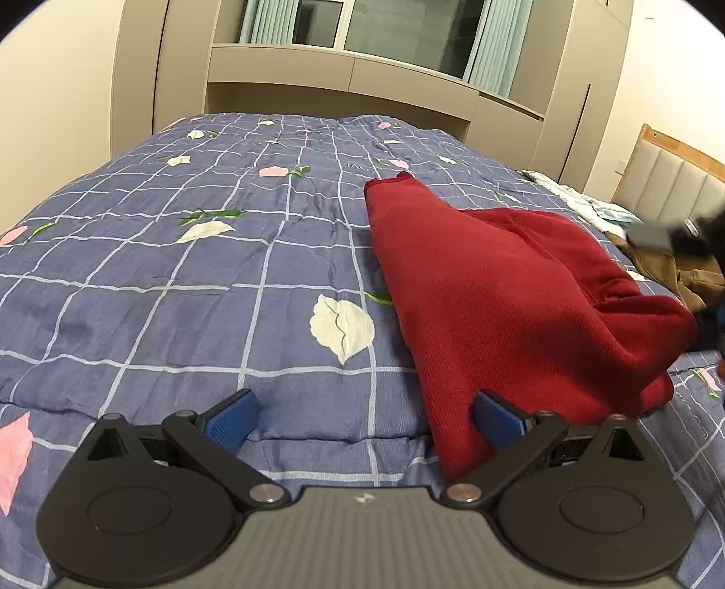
<question>Which one is farther, camera-wise: the spot at (185,154) or the spot at (426,381)? Answer in a sentence.</question>
<answer>In terms of distance to the camera, between the spot at (185,154) and the spot at (426,381) the larger belongs to the spot at (185,154).</answer>
<question>Of the spot at (460,550) and the spot at (495,104), which lies nearer to the camera? Answer in a sentence.</question>
<answer>Of the spot at (460,550) and the spot at (495,104), nearest the camera position is the spot at (460,550).</answer>
<question>Does the spot at (228,300) lie farther from the camera than the spot at (234,173)? (yes/no)</question>
<answer>No</answer>
<question>What is the true 3D distance from the spot at (196,474) to the spot at (185,154)? I need it in centimetres. A rough figure will do. Answer in a sentence.</question>
<answer>Going straight from the spot at (196,474) to the spot at (185,154) covers 56 centimetres.</answer>
<question>For this image, determine the depth of the spot at (196,474). I need it in centimetres. A rough figure will do. Answer in a sentence.</question>
<answer>Looking through the camera, the spot at (196,474) is about 6 centimetres away.</answer>
<question>Distance between the spot at (460,550) and the spot at (228,300) please
I need it in centimetres. A rough figure will do. Answer in a sentence.</question>
<answer>distance from the spot at (460,550) to the spot at (228,300) is roughly 19 centimetres</answer>
